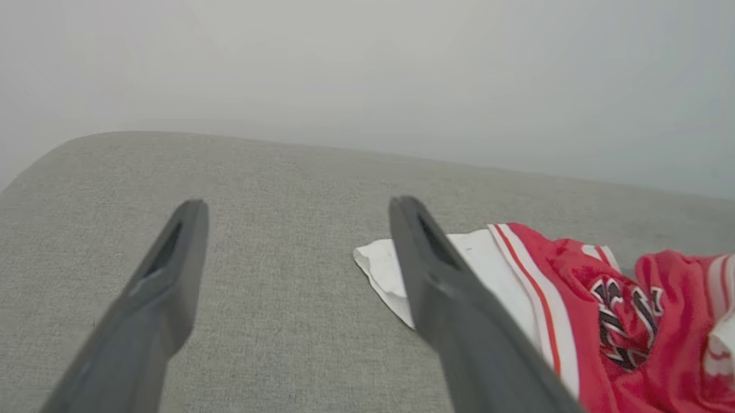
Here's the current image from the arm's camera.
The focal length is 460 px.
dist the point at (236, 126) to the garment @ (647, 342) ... 50.4 cm
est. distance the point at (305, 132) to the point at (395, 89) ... 13.6 cm
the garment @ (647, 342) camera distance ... 29.1 cm
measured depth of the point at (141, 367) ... 6.8 cm
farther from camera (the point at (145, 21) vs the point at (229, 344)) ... the point at (145, 21)
